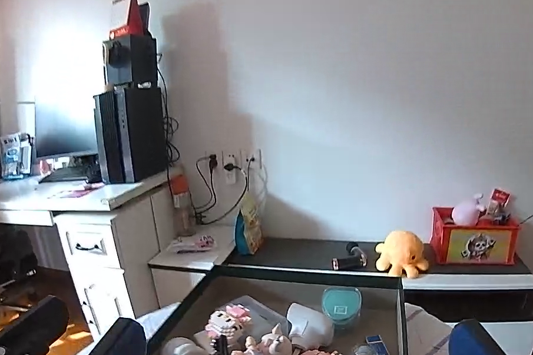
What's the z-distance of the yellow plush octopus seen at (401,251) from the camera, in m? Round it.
1.24 m
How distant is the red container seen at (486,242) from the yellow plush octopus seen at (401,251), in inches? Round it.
14 in
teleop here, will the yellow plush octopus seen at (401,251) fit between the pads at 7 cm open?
no
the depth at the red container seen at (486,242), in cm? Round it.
124 cm
